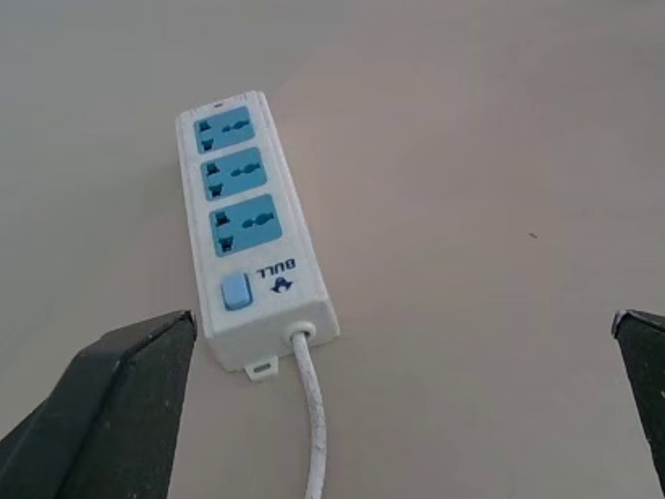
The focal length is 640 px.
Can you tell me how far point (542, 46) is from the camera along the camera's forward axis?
0.408m

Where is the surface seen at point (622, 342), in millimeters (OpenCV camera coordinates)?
(47, 15, 103)

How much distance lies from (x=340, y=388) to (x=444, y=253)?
0.291ft

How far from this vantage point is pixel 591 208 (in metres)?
0.315

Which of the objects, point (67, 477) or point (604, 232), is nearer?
point (67, 477)

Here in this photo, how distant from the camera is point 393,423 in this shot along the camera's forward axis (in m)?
0.259

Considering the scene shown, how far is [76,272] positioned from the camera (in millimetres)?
354

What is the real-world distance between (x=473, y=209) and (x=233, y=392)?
0.153 m

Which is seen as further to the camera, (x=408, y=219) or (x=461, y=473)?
(x=408, y=219)

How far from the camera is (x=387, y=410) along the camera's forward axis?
264 millimetres

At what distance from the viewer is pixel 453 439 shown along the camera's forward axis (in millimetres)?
249

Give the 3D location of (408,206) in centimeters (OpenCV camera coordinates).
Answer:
(4.1, -2.3, 34.4)

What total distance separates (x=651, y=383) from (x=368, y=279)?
0.743ft

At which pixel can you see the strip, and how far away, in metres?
(248,232), 0.281 metres

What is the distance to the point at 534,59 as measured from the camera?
40.2 cm

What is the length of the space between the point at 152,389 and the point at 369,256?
247mm

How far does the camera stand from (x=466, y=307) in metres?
0.293

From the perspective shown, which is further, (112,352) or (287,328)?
(287,328)
